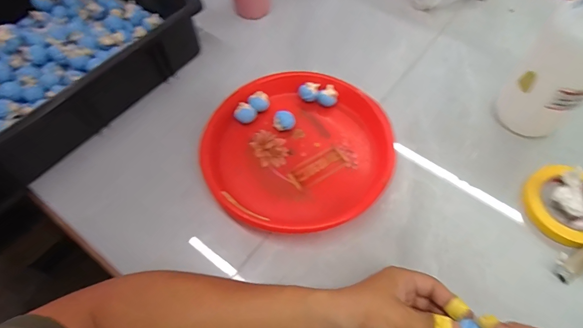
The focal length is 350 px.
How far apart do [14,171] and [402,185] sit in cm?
49.0

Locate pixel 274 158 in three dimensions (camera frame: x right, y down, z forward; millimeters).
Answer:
(-23, -6, 498)

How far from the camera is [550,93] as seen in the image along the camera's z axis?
424 millimetres

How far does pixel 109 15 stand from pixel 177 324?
527mm

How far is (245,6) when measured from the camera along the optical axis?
62.9 cm

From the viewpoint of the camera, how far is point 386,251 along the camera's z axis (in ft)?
1.384

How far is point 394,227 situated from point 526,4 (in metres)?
0.517

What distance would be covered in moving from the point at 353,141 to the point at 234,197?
186 mm

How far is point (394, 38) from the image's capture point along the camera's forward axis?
0.622m

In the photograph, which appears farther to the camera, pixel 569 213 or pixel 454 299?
pixel 569 213

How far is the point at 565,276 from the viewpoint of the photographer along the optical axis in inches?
15.33

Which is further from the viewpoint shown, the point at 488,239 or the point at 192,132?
the point at 192,132

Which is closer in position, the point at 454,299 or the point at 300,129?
the point at 454,299

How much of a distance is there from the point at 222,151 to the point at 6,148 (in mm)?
239

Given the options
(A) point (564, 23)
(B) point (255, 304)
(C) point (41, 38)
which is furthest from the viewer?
(C) point (41, 38)

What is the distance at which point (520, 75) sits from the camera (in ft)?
1.463

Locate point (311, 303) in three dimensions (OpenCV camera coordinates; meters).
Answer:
(0.019, 0.134, 0.334)

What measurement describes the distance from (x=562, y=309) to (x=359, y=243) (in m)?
0.239

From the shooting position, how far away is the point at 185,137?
535 millimetres

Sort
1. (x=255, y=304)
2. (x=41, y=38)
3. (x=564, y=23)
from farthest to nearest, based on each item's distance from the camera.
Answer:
(x=41, y=38) > (x=564, y=23) > (x=255, y=304)

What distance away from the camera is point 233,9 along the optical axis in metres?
0.655

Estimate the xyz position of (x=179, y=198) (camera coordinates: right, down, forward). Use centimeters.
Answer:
(-15.5, 4.9, 50.0)

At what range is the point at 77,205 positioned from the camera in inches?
19.35
